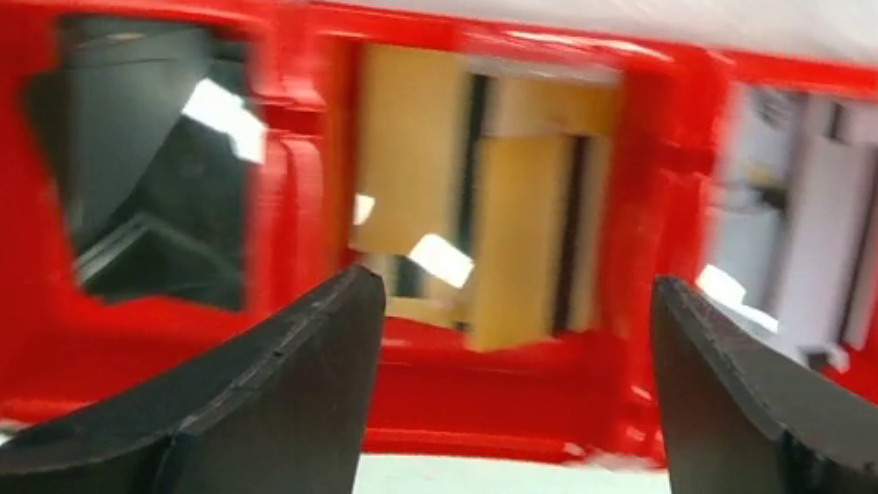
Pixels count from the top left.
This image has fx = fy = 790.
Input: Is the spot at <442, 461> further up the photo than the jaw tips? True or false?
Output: False
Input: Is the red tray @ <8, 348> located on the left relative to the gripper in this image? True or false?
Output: True
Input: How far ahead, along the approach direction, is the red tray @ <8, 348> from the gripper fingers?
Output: Approximately 2.4 in
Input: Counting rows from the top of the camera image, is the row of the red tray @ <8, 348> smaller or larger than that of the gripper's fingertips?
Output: Larger
